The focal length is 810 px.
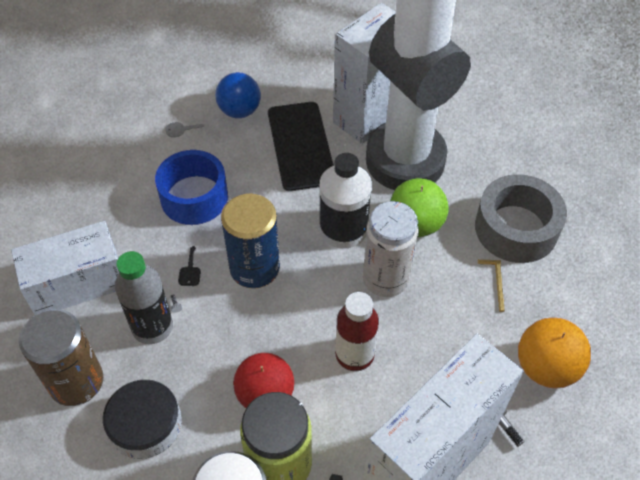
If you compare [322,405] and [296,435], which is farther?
[322,405]

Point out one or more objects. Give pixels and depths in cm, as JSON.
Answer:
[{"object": "hex key", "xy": [498, 280], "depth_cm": 104.6}, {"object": "box", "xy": [359, 77], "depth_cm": 108.8}]

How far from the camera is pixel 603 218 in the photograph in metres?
1.111

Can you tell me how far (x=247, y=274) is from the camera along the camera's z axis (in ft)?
3.325

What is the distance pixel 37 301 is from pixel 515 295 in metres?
0.600

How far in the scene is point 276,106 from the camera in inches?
47.93

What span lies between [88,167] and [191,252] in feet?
0.717

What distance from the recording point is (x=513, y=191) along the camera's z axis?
109.4 centimetres

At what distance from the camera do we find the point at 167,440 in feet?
2.974

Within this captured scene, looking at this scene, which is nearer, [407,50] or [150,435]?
[150,435]

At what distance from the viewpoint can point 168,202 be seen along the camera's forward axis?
1074mm

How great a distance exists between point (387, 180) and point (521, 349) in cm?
31.0

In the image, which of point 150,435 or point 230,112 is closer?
point 150,435

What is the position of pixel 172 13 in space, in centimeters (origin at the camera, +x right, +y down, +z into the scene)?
(-24.6, -37.7, 134.9)

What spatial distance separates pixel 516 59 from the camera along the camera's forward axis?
1.289 meters

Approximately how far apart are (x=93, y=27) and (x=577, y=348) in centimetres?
91.2

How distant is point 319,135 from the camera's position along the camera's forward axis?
1185mm

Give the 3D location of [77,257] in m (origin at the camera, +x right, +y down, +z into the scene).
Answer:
(-0.296, 0.021, 0.988)
